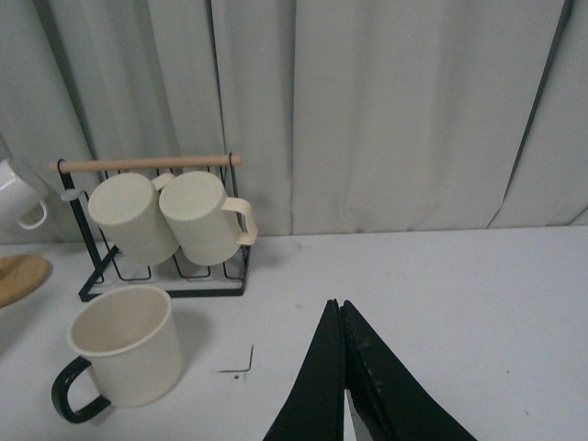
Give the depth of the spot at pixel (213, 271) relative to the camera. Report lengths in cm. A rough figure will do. 53
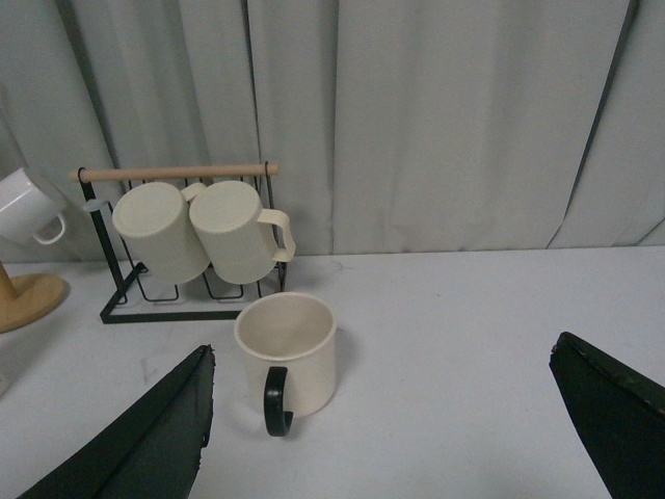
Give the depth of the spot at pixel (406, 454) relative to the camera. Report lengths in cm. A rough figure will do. 36
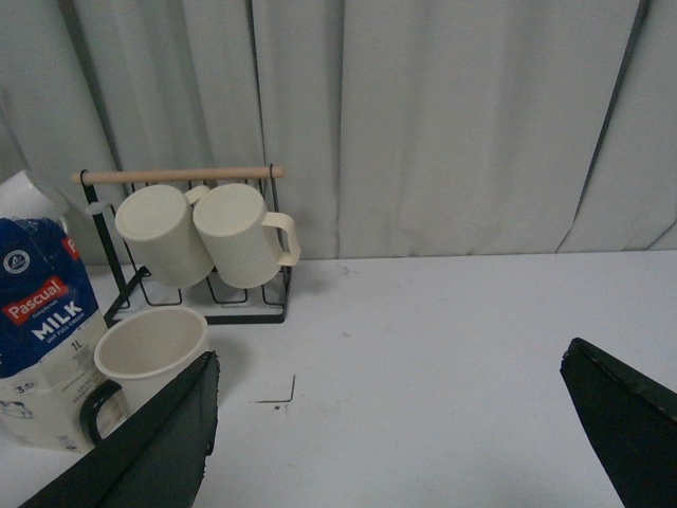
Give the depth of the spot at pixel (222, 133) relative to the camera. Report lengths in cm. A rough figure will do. 51
